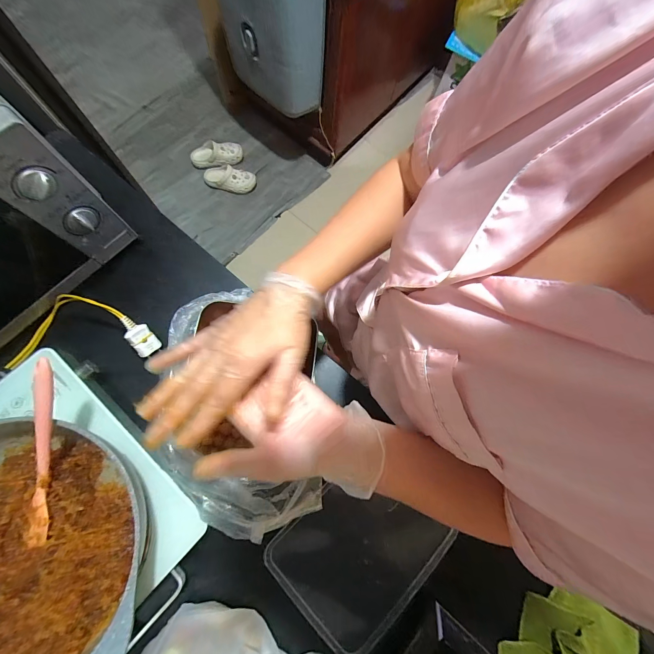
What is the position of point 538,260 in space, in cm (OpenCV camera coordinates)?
(13.0, -4.1, 18.4)

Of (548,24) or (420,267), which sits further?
(420,267)

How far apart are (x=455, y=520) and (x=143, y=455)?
1.324 ft

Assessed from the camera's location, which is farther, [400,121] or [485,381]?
[400,121]

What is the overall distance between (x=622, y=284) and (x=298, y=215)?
4.910 feet

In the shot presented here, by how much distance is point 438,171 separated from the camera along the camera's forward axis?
9.82 inches

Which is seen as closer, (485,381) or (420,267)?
(485,381)

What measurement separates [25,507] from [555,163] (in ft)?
1.969

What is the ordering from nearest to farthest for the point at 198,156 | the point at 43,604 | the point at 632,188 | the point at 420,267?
the point at 632,188, the point at 420,267, the point at 43,604, the point at 198,156

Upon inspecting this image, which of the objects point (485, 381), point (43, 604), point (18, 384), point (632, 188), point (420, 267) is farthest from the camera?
point (18, 384)

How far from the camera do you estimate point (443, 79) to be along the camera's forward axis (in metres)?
1.367

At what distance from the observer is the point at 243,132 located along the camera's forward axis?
62.22 inches

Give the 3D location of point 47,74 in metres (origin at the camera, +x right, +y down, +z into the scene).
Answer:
(-0.552, -0.500, 0.595)

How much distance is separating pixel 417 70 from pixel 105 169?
69.80 inches

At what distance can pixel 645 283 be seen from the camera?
0.144 metres

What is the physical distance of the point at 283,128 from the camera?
5.062ft

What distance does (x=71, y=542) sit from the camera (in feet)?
1.159

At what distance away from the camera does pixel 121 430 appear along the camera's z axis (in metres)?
0.430

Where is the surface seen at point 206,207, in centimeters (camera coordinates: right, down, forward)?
(-59.0, -58.4, 146.9)

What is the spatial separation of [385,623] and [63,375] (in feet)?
1.943

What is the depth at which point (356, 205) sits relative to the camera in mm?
351

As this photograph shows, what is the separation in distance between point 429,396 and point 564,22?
0.222 metres

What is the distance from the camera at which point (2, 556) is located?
34.6cm
